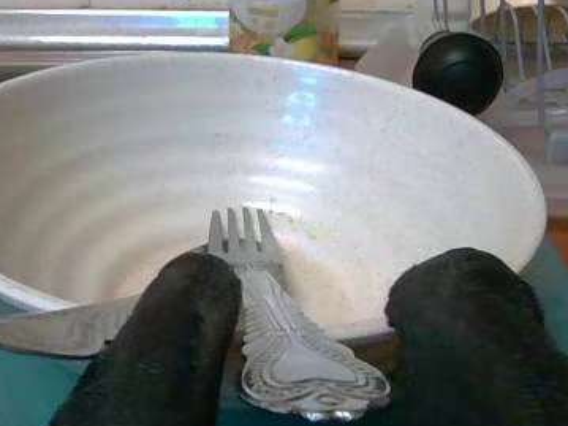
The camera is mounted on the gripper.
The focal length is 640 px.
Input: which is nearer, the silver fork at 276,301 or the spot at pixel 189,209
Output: The silver fork at 276,301 sits closer.
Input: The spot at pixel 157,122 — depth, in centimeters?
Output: About 23.4 cm from the camera.
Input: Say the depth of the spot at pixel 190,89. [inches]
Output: I'd say 9.3 in.
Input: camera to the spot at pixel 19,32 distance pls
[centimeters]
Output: I'd estimate 56.2 cm.
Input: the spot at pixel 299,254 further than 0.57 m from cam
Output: no
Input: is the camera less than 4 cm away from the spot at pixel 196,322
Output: no
